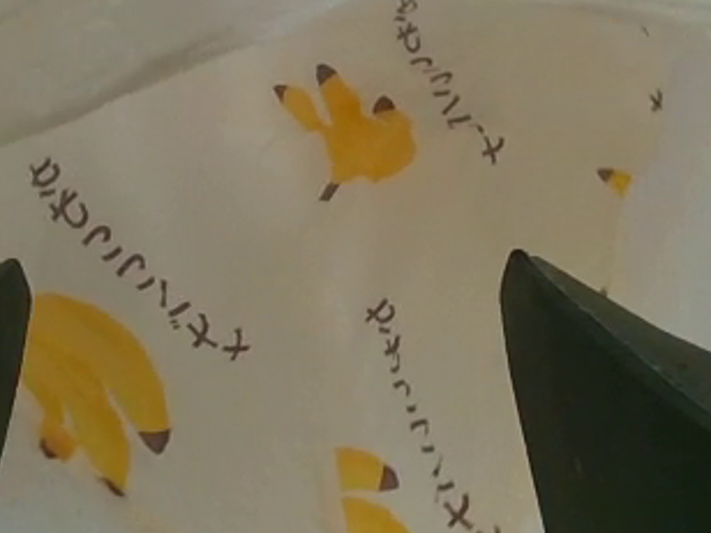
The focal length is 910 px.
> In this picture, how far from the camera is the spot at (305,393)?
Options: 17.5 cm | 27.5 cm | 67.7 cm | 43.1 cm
27.5 cm
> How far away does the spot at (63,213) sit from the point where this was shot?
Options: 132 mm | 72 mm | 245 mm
245 mm
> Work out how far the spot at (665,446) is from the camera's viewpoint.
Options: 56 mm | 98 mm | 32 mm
98 mm
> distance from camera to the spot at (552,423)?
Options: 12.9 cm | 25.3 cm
12.9 cm
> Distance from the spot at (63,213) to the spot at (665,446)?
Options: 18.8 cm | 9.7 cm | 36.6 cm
18.8 cm
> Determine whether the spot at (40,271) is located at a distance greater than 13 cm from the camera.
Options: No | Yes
Yes
